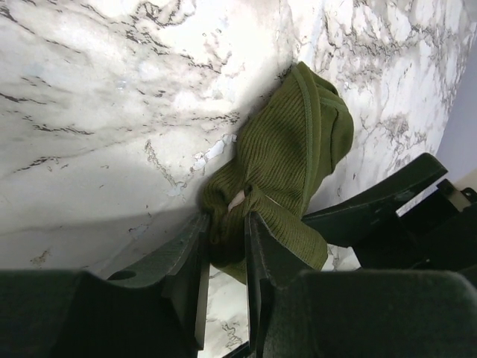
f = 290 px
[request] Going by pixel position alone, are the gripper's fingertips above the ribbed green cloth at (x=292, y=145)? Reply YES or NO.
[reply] NO
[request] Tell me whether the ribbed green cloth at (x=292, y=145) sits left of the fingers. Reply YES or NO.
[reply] NO
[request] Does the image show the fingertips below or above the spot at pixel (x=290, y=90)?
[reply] below
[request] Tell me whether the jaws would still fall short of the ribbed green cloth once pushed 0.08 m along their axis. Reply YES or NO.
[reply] NO
